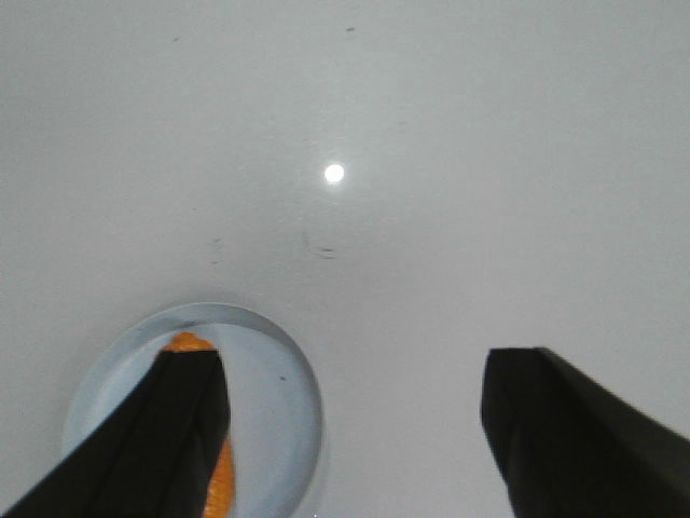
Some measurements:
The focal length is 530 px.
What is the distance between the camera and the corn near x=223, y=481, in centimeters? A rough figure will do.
35 centimeters
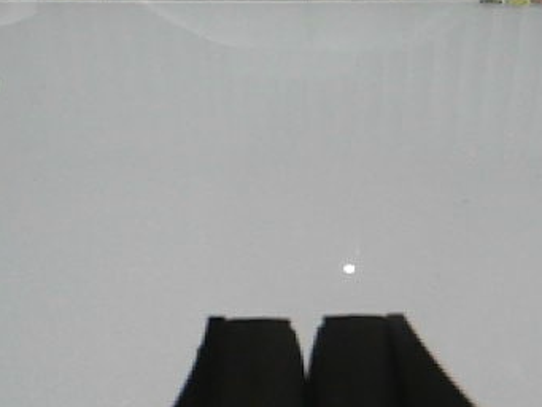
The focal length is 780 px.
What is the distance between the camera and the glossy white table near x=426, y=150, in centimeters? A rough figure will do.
56 centimeters
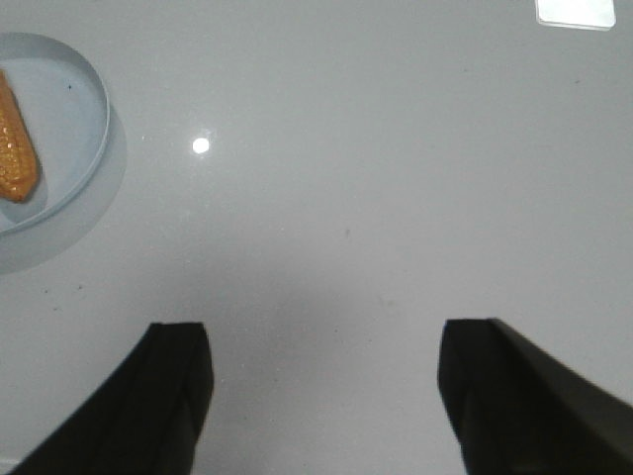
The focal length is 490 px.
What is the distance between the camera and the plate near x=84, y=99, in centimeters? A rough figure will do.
42 centimeters
